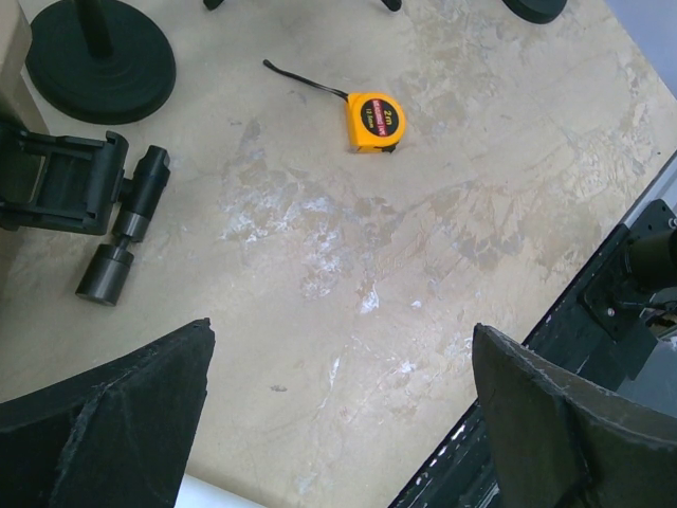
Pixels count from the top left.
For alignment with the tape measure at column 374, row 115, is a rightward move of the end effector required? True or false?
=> true
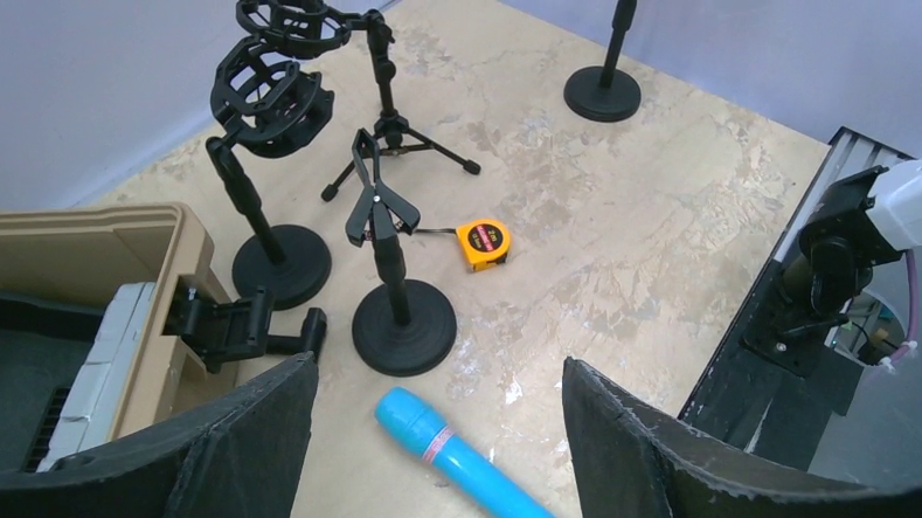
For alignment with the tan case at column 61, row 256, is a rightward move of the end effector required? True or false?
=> false
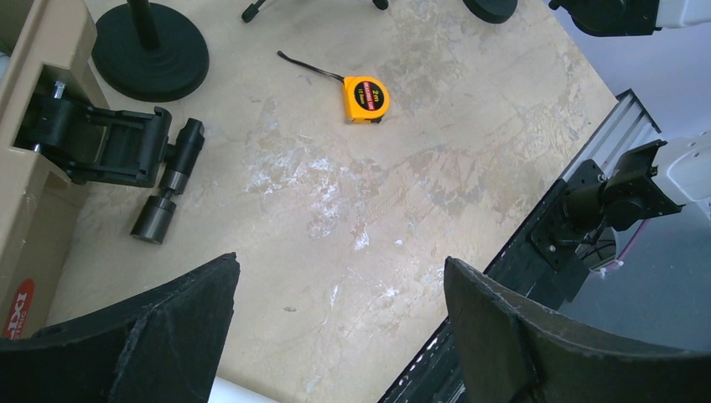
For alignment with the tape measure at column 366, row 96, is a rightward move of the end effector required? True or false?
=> true
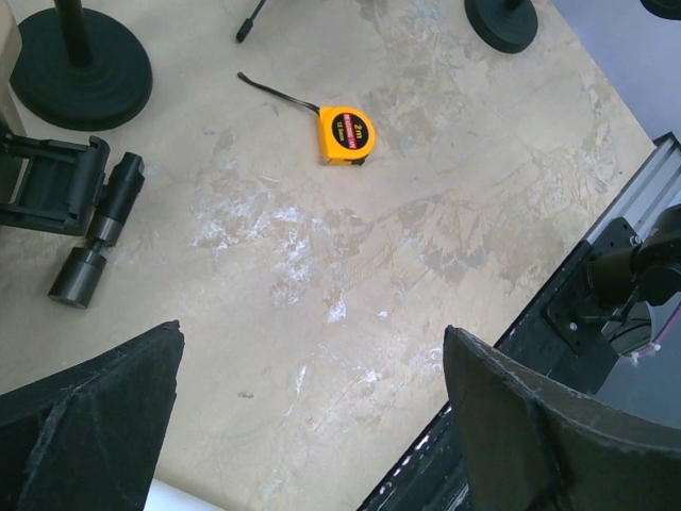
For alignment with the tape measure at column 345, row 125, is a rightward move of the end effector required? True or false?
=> true
